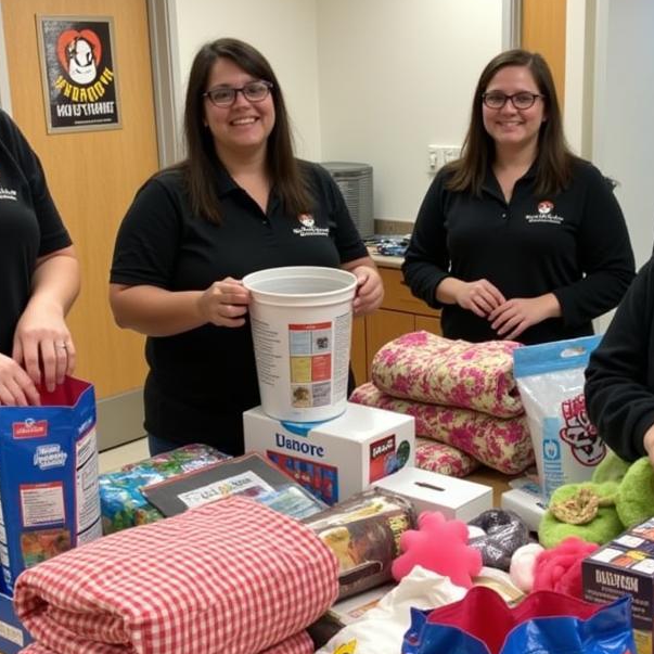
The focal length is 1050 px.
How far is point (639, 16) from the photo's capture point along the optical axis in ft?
12.4

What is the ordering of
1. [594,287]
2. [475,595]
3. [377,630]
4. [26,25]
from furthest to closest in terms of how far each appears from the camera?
[26,25], [594,287], [377,630], [475,595]

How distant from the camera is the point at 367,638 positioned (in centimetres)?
124

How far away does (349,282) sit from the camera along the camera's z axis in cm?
182

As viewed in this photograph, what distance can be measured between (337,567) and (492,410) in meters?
0.60

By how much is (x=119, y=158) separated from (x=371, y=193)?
121cm

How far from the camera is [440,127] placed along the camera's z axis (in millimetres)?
4769

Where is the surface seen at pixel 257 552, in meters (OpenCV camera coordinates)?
(-0.08, 0.27, 1.27)

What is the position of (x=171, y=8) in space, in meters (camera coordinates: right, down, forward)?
(-0.65, -1.33, 4.48)

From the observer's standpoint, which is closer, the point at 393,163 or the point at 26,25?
the point at 26,25

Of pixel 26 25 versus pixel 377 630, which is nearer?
pixel 377 630

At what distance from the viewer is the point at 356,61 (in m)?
5.04

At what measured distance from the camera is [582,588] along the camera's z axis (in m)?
1.15

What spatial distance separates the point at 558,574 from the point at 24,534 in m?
0.72

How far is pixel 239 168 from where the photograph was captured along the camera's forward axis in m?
2.11

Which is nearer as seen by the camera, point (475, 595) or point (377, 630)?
point (475, 595)

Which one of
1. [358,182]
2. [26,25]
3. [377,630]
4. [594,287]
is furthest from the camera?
[358,182]

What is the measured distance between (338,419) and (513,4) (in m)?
3.10

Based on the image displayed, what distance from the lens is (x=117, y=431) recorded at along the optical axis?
460 cm

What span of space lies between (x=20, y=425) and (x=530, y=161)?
1.46 m

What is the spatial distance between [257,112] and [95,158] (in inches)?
101

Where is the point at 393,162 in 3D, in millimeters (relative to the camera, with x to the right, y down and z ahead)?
(315, -780, 5006)

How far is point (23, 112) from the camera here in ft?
13.6
